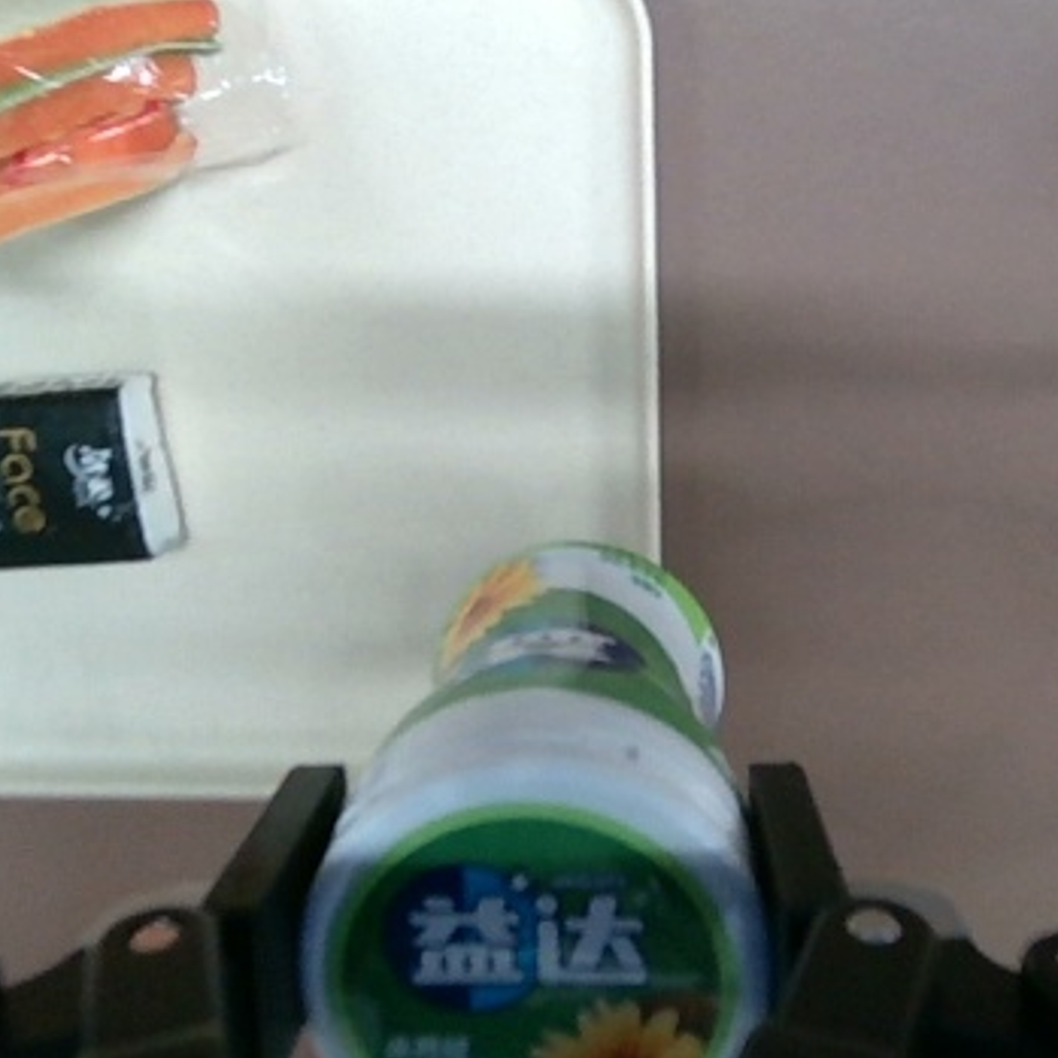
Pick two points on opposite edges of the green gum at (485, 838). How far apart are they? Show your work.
Physical span ≈ 4.7 cm
Edges: (334, 838), (747, 838)
Apparent span = 747 - 334 = 413 px
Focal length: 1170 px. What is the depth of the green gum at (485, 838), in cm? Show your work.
Distance from the camera = focal length × physical span / apparent span = 1170 × 4.7 / 413 = 13.3 cm
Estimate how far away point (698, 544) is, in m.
0.368
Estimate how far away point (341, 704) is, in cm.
38.5
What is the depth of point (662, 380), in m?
0.354
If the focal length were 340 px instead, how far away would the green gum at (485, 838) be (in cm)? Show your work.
Distance from the camera = focal length × physical span / apparent span = 340 × 4.7 / 413 = 3.9 cm
